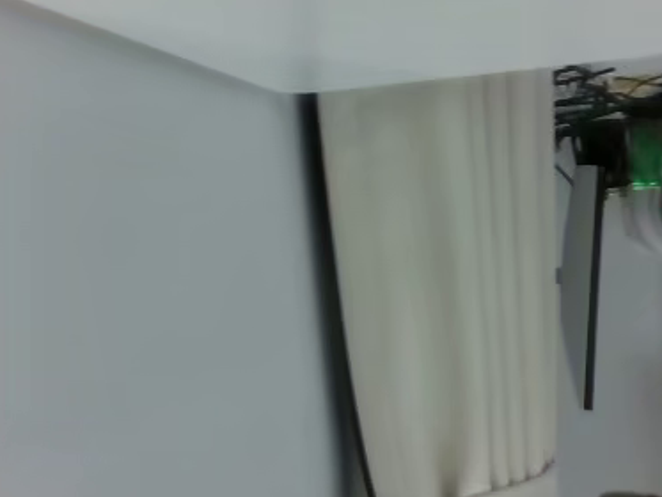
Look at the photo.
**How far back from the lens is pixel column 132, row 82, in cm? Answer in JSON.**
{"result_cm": 51.3}

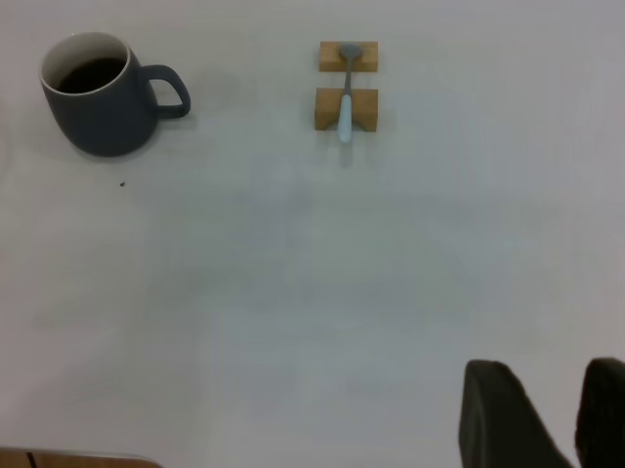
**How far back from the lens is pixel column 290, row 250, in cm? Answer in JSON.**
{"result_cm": 52.2}

